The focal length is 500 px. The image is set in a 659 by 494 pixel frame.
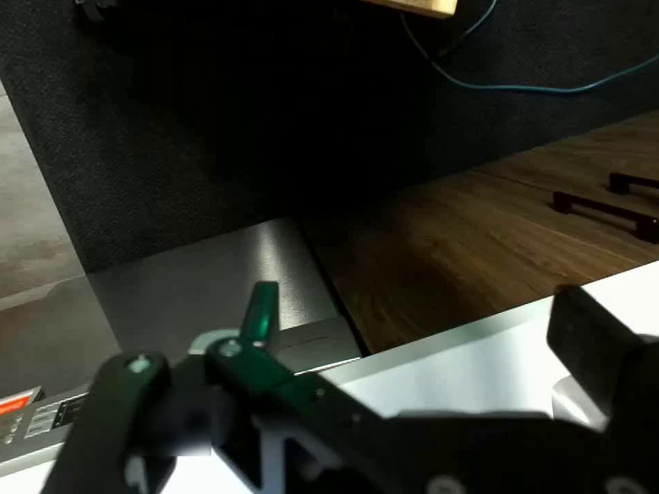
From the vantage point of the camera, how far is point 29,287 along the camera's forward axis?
4.072 feet

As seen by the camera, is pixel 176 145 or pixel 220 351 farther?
pixel 176 145

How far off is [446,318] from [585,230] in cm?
30.3

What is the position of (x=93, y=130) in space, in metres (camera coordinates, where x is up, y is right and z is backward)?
(0.275, -0.557, -1.179)

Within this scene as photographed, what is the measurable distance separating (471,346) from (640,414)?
44.0 centimetres

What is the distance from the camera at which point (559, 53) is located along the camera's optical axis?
1.34m

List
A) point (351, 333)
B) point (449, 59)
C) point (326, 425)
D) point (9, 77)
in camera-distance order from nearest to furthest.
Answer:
point (326, 425) < point (351, 333) < point (9, 77) < point (449, 59)

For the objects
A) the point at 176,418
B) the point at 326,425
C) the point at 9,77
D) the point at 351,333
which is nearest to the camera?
the point at 326,425

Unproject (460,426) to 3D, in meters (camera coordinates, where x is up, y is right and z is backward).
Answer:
(-0.033, 0.024, -0.094)

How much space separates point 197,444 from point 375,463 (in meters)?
0.06

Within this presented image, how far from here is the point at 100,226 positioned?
1232mm

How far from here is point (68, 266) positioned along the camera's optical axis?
4.081 ft

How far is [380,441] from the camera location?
79 mm

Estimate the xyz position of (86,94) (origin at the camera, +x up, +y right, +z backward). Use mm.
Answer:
(354, -564, -1157)

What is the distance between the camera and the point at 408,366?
0.51 m

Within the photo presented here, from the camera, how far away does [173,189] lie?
48.83 inches

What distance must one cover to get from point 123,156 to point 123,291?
0.38 metres

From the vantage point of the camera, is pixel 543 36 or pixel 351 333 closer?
pixel 351 333

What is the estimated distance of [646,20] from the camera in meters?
1.36

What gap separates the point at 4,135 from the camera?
1146 millimetres

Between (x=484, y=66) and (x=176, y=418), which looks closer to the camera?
(x=176, y=418)

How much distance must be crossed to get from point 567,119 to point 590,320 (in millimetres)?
1426

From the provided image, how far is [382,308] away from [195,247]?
26.73 inches
